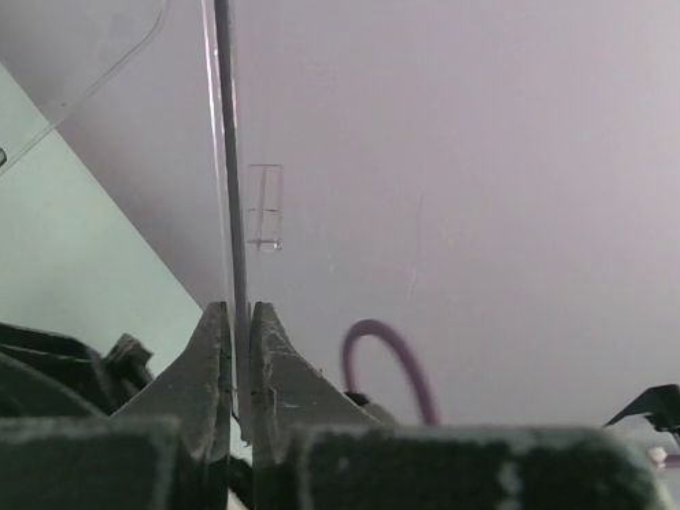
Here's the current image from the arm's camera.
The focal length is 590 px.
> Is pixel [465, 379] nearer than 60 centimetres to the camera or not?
No
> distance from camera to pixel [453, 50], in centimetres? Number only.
64.8
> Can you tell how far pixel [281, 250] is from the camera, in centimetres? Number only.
76.4
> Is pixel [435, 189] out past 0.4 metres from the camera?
Yes
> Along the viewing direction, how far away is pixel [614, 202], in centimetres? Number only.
70.4
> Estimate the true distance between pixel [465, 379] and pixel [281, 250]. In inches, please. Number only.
11.9
